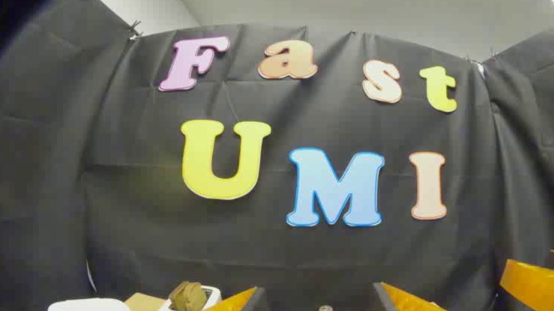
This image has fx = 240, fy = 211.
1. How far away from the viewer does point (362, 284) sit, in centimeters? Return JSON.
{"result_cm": 77.0}
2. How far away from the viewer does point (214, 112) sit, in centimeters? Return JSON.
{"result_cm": 96.5}
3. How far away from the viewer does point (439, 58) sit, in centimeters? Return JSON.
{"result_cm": 94.8}
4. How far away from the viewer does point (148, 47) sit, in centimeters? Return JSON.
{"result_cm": 106.3}
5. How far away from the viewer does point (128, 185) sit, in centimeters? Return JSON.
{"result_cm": 88.3}
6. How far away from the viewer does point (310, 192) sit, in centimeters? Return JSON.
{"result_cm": 87.3}
